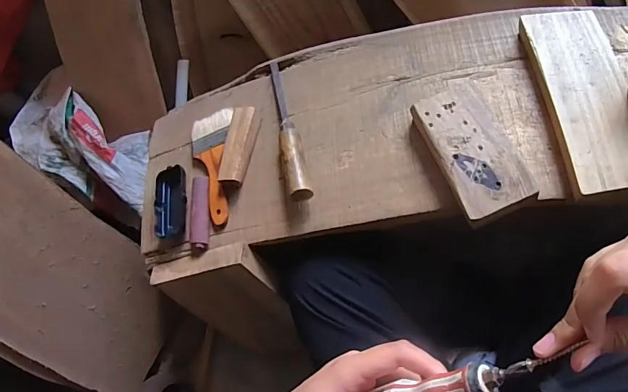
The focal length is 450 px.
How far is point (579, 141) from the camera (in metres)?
0.47

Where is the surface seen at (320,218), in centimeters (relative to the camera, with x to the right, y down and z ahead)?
(0.8, 3.0, 58.8)

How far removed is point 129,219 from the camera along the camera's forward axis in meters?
1.00

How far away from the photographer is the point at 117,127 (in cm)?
90.0

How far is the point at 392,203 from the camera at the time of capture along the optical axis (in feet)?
1.82

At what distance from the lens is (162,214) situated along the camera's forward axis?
26.39 inches

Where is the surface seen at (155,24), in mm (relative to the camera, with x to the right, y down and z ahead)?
(-348, -378, 866)

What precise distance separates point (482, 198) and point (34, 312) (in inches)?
33.80

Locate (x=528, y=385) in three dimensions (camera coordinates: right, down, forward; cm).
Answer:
(27.6, 24.0, 48.7)

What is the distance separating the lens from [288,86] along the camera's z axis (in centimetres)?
67.9

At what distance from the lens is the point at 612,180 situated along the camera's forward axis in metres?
0.44

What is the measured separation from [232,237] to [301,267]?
109 mm

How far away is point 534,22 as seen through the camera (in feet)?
1.76

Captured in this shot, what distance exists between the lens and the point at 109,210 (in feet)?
3.26

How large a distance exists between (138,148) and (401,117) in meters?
0.59
